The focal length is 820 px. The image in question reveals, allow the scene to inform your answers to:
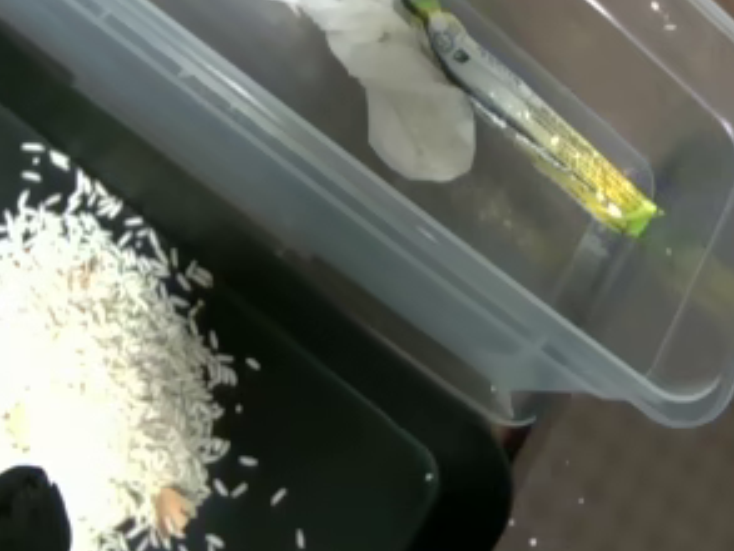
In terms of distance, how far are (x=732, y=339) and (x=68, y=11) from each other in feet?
0.712

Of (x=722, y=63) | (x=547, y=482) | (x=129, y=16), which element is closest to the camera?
(x=129, y=16)

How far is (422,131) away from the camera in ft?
0.984

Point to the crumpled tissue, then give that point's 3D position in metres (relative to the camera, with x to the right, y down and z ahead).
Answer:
(372, 43), at (0.002, -0.085, 0.294)

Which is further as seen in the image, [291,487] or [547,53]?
[547,53]

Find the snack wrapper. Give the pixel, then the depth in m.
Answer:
[537, 144], 0.307 m

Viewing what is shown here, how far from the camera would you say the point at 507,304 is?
229 mm

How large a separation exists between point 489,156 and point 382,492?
135 mm

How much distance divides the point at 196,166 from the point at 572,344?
0.134 m

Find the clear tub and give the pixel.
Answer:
(710, 269)

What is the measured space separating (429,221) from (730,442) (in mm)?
224

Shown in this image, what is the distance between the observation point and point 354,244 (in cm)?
26.1

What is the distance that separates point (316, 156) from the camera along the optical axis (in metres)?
0.213

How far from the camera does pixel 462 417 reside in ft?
0.956

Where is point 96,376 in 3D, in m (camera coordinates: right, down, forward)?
(-0.089, 0.033, 0.279)

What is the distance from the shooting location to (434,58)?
0.294m

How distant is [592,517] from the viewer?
333 mm

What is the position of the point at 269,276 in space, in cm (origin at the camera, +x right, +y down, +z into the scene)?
(-3.4, 0.0, 29.1)

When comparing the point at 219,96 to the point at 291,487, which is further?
the point at 291,487

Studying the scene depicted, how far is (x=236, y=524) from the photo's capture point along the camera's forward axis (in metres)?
0.287
